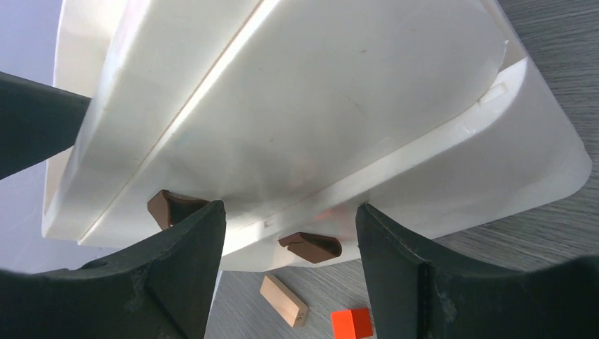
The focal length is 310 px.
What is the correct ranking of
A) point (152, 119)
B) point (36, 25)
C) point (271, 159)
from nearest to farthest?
point (152, 119) → point (271, 159) → point (36, 25)

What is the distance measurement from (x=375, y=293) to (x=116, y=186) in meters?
0.116

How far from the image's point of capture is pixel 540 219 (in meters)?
0.200

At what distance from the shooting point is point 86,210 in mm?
149

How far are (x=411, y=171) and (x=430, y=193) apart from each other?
0.025 metres

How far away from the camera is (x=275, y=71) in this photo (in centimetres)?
8.1

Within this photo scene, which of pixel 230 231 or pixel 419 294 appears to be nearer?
pixel 419 294

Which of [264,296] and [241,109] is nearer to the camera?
[241,109]

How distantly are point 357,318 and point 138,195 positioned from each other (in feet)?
0.712

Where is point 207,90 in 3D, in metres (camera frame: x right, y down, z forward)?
(-0.025, -0.023, 0.086)

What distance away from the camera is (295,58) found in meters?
0.078

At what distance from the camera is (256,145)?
0.109 m

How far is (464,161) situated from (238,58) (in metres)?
0.085

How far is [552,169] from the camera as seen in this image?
0.126 meters

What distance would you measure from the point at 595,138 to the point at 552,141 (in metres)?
0.120

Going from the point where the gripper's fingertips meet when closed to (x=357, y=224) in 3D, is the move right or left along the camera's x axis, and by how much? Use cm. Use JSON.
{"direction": "right", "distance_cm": 3.2}

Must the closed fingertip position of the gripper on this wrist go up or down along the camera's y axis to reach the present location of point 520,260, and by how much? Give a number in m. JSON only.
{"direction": "down", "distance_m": 0.041}

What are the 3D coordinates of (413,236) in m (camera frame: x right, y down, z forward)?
(0.038, 0.020, 0.098)

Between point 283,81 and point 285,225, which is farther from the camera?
point 285,225

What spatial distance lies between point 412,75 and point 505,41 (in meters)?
0.024

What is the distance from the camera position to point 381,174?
0.389ft

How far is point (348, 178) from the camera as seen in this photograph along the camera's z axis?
0.129 meters

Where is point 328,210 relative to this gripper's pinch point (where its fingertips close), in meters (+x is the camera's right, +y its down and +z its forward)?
(0.018, -0.001, -0.009)

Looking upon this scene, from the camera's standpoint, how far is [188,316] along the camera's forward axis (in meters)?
0.099

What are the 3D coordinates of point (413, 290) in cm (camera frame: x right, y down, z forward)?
(3.0, 3.0, 7.8)

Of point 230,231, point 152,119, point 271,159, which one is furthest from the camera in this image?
point 230,231

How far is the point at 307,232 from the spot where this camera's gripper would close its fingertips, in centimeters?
2.1
